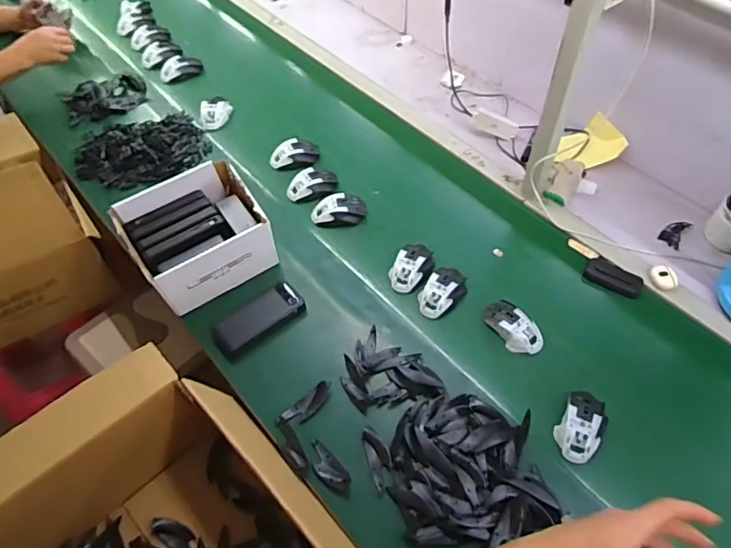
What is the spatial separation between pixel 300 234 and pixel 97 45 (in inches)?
39.07

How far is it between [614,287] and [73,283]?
46.47 inches

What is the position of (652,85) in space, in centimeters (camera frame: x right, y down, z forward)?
(59.4, -39.0, 99.2)

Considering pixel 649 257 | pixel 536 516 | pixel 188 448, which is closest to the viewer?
pixel 536 516

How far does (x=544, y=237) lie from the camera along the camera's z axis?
1035 millimetres

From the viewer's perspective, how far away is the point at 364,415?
82.2 centimetres

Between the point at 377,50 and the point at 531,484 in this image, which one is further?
the point at 377,50

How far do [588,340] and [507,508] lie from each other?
351 millimetres

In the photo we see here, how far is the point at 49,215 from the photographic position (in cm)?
110.4

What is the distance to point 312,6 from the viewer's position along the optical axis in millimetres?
1663

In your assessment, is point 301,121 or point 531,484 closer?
point 531,484

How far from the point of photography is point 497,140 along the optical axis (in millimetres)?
1237

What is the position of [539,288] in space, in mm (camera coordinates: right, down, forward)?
(342, 29, 962)

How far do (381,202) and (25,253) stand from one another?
74.0 cm

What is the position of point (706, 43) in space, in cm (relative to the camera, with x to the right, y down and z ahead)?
(62.7, -42.4, 87.5)

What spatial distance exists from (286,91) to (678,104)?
0.96 m

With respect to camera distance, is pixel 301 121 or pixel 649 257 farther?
pixel 301 121

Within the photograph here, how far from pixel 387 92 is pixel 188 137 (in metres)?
0.52

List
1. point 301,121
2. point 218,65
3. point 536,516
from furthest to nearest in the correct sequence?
point 218,65
point 301,121
point 536,516

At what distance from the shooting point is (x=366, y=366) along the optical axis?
87.3 centimetres

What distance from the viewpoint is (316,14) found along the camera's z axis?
1.63m

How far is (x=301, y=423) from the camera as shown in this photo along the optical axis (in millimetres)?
814

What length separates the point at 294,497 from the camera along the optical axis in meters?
0.72
